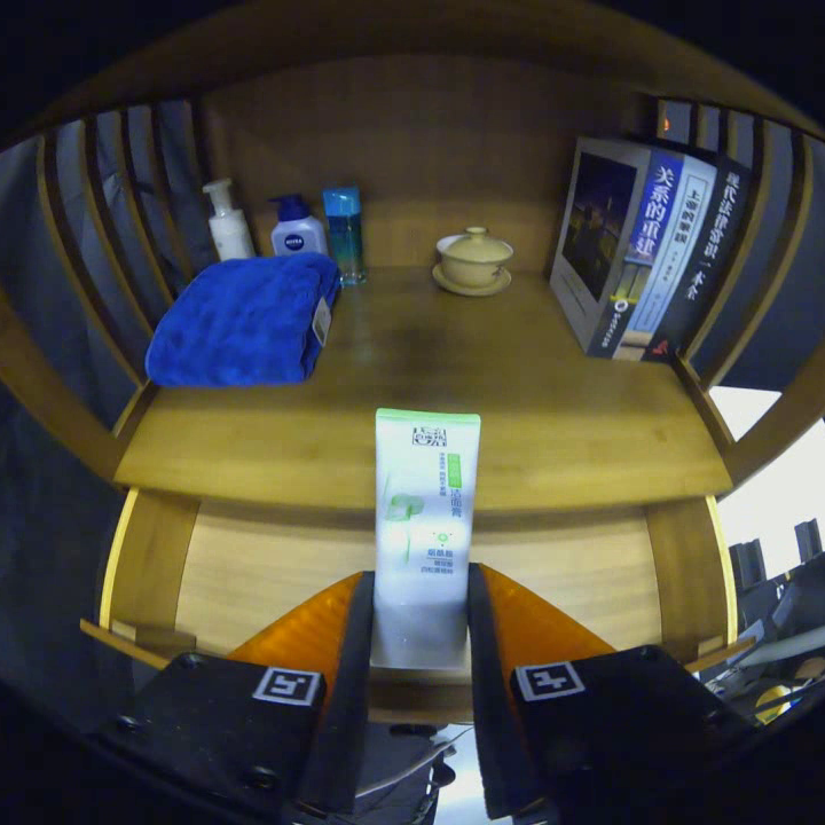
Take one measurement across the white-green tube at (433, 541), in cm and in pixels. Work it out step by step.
Physical size ≈ 3.4 cm
Opposite edges: (376, 538), (470, 543)
Apparent size = sqrt((470 - 376)^2 + (543 - 538)^2) = 94 px
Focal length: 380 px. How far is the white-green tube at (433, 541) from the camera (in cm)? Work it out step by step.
Depth = focal length * physical size / apparent size = 380 * 3.4 / 94 = 13.7 cm
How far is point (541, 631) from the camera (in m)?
0.087
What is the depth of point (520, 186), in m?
0.367
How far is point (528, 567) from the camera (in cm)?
35.1
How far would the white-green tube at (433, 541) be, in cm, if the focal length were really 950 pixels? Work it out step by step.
Depth = focal length * physical size / apparent size = 950 * 3.4 / 94 = 34.4 cm
